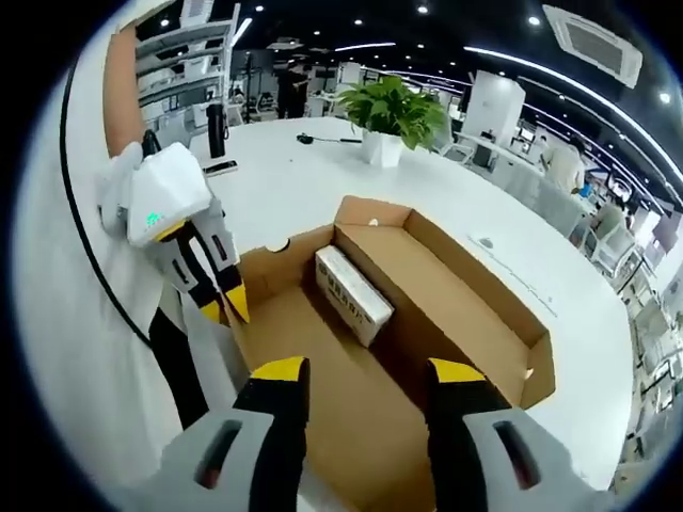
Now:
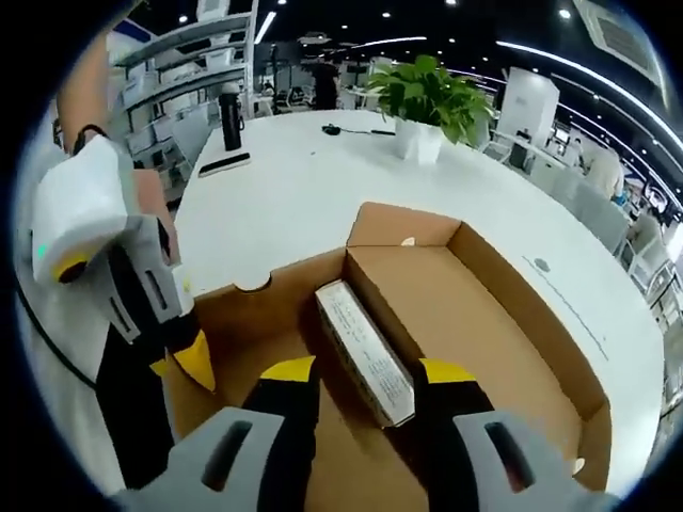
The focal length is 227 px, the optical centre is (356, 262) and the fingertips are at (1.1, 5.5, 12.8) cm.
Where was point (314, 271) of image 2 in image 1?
[315, 238]
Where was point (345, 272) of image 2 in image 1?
[334, 240]
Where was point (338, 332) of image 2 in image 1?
[335, 274]
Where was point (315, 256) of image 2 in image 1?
[315, 229]
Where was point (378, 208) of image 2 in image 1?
[355, 199]
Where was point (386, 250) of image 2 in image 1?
[361, 227]
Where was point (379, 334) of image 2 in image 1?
[362, 276]
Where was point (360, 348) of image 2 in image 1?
[350, 284]
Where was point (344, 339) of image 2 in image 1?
[339, 278]
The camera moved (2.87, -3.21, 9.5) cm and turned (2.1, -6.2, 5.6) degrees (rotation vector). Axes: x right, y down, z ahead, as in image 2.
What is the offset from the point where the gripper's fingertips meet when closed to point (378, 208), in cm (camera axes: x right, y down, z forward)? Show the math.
Same point in image 1: (355, 199)
Lens distortion: small
Without the rotation = (355, 199) rotated by (-2.1, 6.2, -5.6) degrees = (374, 207)
Shift in x = 374 - 378 = -4 px, too small to triangulate
Depth by eye ~ 17.5 cm
Right of the camera = (x - centre x) * depth / focal length = (378 - 356) * 17.5 / 227 = 1.7 cm
Down from the camera = (y - centre y) * depth / focal length = (208 - 262) * 17.5 / 227 = -4.2 cm
From the fingertips = (right, down, depth) - fingertips = (1.7, -4.2, 17.5) - (1.1, 5.5, 12.8) = (0.6, -9.7, 4.7) cm
Is that point where the fingertips would close? no
